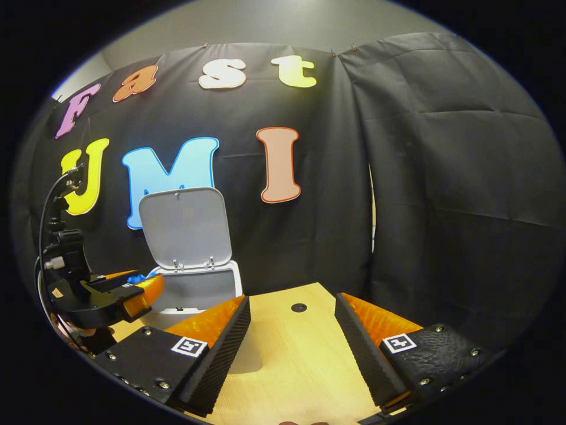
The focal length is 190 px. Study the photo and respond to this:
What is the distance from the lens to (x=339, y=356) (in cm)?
31.7

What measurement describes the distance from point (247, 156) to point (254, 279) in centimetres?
50.7

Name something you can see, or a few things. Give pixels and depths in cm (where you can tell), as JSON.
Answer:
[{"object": "cable", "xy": [42, 230]}, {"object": "bin", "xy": [199, 290], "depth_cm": 39.5}, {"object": "wooden table", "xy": [295, 359], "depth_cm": 32.8}]

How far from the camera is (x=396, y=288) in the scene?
21.74 inches

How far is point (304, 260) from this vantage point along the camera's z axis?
0.729 meters

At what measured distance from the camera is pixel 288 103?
625 millimetres

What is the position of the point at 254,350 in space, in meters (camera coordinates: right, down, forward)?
(-0.080, 0.415, 0.368)

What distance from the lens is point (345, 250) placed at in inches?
27.83

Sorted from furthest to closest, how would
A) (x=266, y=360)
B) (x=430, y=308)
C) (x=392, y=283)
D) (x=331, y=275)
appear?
(x=331, y=275) → (x=392, y=283) → (x=430, y=308) → (x=266, y=360)

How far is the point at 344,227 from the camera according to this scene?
2.288 feet

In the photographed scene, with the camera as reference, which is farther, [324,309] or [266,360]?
[324,309]

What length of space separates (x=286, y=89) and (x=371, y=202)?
62.1 cm

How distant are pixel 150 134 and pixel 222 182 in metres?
0.345

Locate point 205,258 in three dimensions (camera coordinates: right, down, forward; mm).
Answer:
(-173, 114, 383)

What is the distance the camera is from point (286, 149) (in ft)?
2.073

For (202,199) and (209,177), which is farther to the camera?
(209,177)

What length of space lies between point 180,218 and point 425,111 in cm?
74.3

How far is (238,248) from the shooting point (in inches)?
24.86
